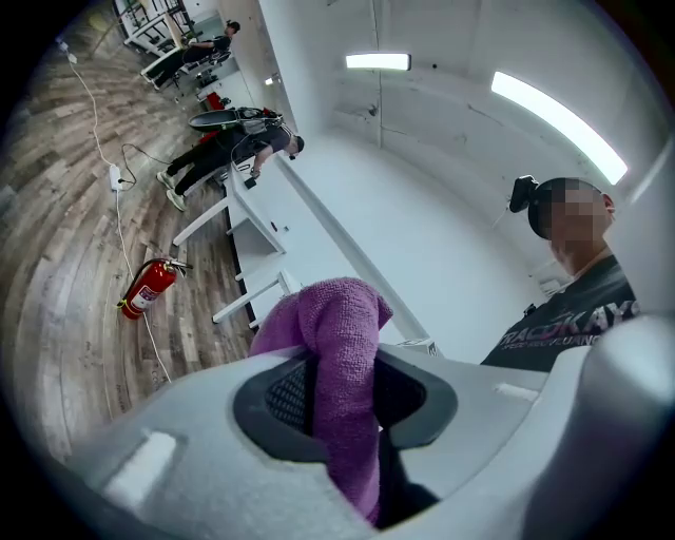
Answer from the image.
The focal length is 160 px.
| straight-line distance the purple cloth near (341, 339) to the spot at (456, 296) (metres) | 1.68 |
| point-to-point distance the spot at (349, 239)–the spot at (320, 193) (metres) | 0.86 |
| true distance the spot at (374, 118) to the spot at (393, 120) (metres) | 0.40 |
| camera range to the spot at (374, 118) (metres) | 2.10 |
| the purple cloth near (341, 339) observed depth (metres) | 0.07 |
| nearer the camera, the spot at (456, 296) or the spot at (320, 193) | spot at (456, 296) |
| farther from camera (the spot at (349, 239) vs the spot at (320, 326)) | spot at (349, 239) |
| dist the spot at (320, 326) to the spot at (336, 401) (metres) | 0.04 |
